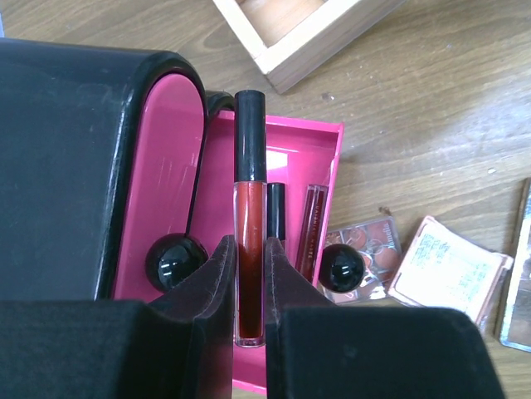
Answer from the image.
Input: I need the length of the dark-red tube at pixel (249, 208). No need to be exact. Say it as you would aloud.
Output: Four inches.
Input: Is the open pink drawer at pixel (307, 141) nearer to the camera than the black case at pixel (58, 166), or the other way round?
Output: The black case.
